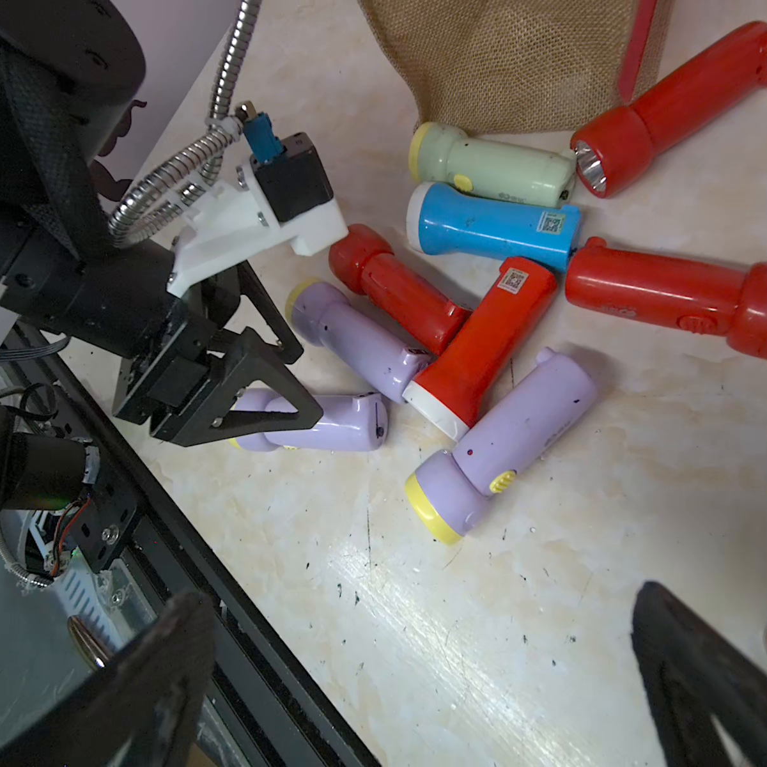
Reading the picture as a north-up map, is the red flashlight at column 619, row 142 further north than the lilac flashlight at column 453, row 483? yes
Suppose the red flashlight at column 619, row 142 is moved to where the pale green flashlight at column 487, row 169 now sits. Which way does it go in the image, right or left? left
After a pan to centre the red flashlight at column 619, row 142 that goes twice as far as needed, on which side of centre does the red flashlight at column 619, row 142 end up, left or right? left
